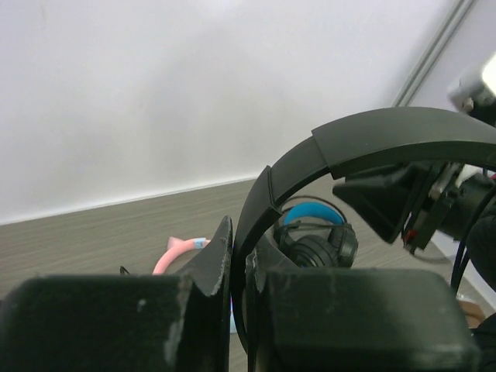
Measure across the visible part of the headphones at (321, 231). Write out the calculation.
Actual size ≈ 16.8 cm
Endpoints: (273, 231), (353, 231)
Size in pixels = 353 - 273 = 80 px
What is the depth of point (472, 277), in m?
0.727
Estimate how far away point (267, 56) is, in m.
0.580
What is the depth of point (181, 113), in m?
0.593
